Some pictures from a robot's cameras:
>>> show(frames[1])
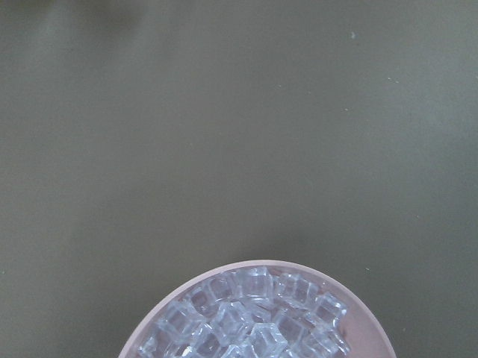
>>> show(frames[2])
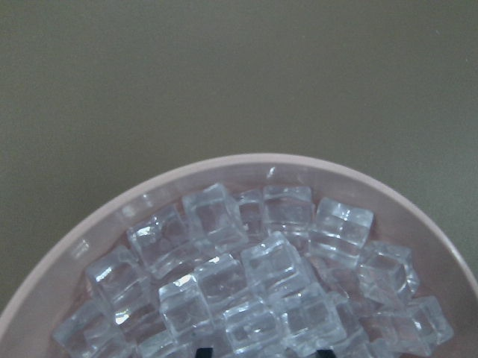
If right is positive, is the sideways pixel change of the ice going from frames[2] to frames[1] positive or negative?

positive

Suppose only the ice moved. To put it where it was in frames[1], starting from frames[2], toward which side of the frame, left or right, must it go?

right

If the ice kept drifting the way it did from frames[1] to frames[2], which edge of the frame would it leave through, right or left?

left

